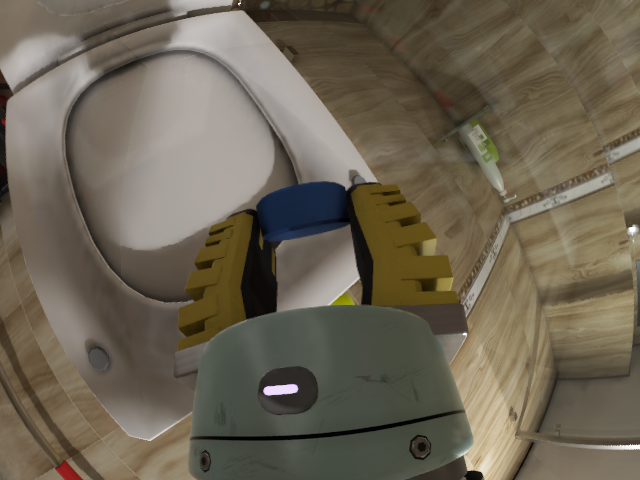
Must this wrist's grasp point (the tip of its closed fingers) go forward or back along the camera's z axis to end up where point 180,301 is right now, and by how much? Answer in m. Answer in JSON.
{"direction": "forward", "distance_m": 0.071}

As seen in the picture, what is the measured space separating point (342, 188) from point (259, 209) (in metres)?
0.038

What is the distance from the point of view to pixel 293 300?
21.4 cm

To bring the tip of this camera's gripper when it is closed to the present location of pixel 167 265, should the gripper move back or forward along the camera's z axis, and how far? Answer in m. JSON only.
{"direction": "forward", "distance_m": 0.072}

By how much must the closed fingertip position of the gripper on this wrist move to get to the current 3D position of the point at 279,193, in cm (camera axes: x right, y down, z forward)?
(-1.1, -1.7, -1.8)

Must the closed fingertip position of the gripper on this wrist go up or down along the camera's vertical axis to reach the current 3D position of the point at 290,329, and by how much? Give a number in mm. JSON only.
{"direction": "down", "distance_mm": 17}

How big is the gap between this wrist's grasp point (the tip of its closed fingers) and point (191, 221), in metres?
0.142

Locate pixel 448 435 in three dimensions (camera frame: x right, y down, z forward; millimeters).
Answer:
(21, 33, 30)

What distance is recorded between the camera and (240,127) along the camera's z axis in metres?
0.246

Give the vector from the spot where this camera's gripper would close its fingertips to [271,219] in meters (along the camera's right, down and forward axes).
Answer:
(-0.015, -0.007, -0.016)

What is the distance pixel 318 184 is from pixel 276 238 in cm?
3.3

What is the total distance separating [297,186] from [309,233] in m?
0.032

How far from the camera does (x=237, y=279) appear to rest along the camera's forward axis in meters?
0.083

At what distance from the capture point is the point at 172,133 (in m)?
0.212

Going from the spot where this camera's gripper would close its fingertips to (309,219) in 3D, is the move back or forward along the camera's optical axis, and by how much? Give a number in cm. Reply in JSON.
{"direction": "back", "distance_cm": 2.0}

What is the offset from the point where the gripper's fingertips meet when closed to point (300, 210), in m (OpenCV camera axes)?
(-0.002, -0.010, -0.020)

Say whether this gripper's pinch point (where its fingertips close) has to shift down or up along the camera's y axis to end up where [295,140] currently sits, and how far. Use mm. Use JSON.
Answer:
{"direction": "up", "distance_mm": 101}

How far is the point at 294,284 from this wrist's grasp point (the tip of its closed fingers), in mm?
108

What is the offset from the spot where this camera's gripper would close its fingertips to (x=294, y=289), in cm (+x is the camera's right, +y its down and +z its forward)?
(-1.7, 4.4, 9.8)

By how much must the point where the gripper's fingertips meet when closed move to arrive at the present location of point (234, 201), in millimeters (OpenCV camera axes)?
(-75, -35, 111)
